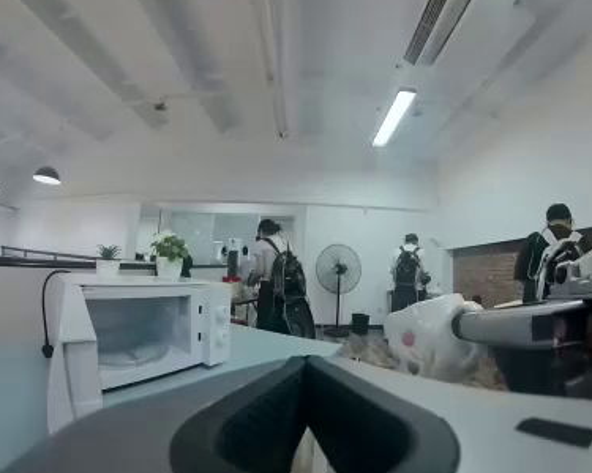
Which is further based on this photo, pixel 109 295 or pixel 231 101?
pixel 231 101

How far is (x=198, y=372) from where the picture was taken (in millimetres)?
577

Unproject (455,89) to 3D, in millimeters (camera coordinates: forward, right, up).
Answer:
(2439, 2057, 1920)

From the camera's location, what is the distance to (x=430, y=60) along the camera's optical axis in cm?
159.9

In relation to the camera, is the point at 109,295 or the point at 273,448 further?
the point at 109,295

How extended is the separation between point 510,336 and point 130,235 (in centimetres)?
520.5

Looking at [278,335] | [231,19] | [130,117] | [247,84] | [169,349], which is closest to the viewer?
[169,349]

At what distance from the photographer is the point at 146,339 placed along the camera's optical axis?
66.4 cm

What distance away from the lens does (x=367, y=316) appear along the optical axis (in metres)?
3.624

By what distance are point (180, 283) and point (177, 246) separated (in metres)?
0.107

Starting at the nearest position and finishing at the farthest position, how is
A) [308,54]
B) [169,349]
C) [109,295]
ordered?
[109,295], [169,349], [308,54]

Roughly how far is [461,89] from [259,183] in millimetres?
3421

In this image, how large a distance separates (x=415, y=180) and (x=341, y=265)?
7.095 feet

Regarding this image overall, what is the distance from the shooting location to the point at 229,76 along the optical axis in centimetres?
288.7

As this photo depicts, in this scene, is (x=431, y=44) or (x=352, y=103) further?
(x=352, y=103)

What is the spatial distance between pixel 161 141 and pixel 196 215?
1.654m

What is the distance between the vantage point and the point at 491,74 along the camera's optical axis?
2.022 meters

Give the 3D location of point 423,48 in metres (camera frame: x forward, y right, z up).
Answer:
(1.450, 1.004, 1.498)

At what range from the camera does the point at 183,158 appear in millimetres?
4175

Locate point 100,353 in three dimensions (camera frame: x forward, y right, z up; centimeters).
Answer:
(48.8, -51.2, -30.8)

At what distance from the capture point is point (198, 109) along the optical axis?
11.736ft

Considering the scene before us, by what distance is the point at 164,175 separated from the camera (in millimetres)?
4145

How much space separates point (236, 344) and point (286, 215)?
136.86 inches
